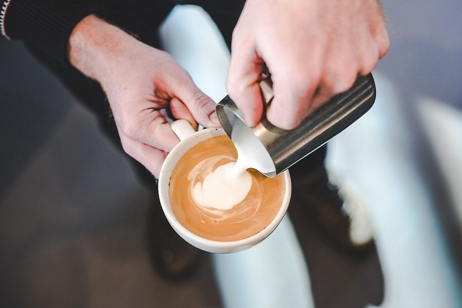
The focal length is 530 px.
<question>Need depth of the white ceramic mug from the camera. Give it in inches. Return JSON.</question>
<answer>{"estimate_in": 15.9}</answer>
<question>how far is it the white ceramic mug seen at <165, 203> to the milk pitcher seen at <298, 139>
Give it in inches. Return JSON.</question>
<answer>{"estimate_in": 4.7}</answer>
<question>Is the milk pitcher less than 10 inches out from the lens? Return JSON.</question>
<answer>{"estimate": false}</answer>
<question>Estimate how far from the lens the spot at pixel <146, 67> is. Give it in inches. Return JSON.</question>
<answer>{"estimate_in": 17.8}</answer>
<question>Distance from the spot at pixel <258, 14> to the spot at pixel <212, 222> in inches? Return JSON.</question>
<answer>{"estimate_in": 6.8}</answer>
